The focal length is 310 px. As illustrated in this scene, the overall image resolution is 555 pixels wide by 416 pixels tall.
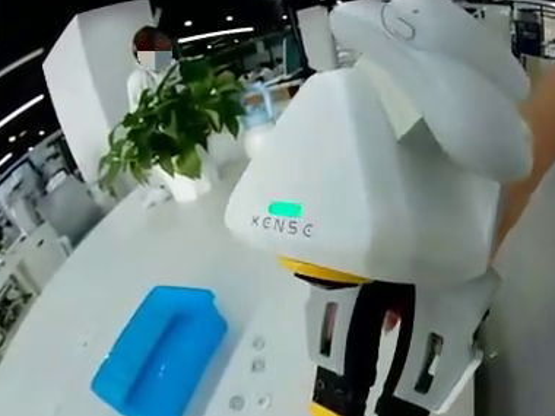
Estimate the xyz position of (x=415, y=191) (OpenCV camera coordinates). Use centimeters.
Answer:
(2.8, -0.4, 6.0)

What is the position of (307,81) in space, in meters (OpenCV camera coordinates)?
(0.006, -0.035, 0.079)

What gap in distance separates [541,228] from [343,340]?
21.4 cm

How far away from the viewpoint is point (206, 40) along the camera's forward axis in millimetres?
4801

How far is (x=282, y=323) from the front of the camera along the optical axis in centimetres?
33.0

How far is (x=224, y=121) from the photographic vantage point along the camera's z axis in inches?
27.81

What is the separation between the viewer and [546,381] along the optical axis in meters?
0.14

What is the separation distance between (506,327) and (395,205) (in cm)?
25.9

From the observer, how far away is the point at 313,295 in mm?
147

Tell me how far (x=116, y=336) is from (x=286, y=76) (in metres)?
1.83

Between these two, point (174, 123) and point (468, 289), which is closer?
point (468, 289)

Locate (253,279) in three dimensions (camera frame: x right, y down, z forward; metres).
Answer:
(-0.034, 0.096, 0.417)

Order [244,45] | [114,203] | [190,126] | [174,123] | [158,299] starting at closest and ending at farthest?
[158,299]
[174,123]
[190,126]
[114,203]
[244,45]

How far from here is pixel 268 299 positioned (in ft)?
1.22

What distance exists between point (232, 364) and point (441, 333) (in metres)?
0.26

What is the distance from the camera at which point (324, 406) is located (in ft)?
0.44

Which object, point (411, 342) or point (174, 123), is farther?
point (174, 123)

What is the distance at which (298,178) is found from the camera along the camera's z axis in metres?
0.07

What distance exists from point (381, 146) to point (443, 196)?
0.02 metres

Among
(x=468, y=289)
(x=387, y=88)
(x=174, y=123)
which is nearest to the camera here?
(x=387, y=88)

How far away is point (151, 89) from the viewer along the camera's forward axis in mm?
704

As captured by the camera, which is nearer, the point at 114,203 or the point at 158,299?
the point at 158,299

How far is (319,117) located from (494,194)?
0.162 ft
